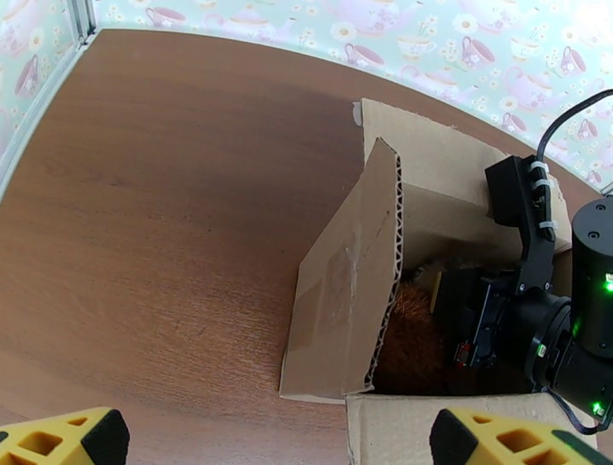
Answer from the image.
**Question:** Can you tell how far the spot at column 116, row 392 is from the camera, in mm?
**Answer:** 264 mm

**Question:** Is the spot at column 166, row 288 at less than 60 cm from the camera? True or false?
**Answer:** true

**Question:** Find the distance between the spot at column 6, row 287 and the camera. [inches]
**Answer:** 10.4 in

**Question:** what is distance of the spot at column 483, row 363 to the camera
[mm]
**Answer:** 214 mm

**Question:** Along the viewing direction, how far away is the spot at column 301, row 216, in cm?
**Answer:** 37.8 cm

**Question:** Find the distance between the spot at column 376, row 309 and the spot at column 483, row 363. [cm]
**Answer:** 12.4 cm

